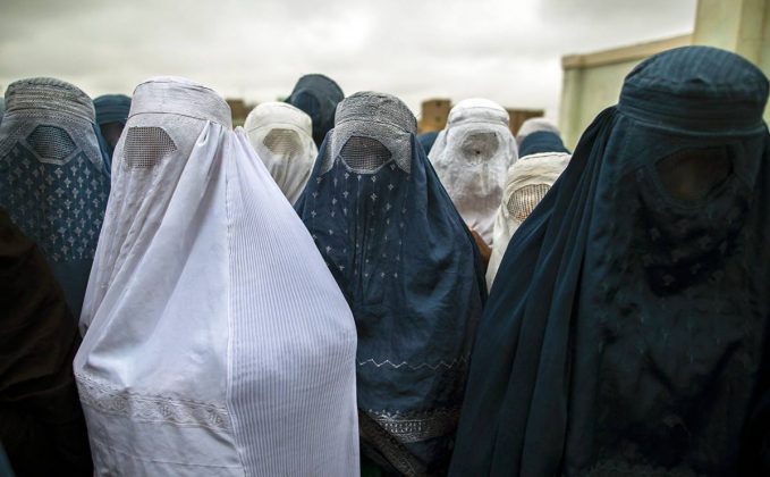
If I'm looking through this camera, how far away is the dark teal burqa located at (397, 281)?
(A) 0.595 metres (B) 1.236 metres
B
Judging from the image, how far is the dark teal burqa located at (397, 281) from the mesh face grille located at (146, 147)?
(A) 0.558 metres (B) 0.274 metres (C) 2.314 metres (D) 1.137 metres
A
